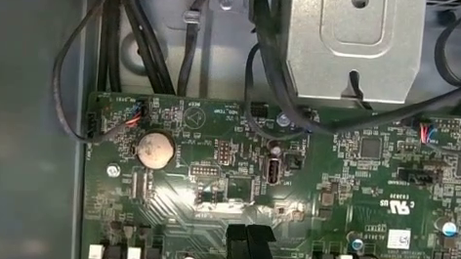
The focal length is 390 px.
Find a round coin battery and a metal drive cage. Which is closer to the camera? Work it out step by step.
Round coin battery: pixel (154, 148), depth ≈ 21.5 cm
Metal drive cage: pixel (357, 0), depth ≈ 13.6 cm
Depths: 13.6 < 21.5
Answer: metal drive cage
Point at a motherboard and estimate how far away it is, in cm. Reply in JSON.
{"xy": [353, 177], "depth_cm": 22.5}
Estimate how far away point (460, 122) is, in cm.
22.5
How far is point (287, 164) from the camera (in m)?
0.222
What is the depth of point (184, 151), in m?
0.222
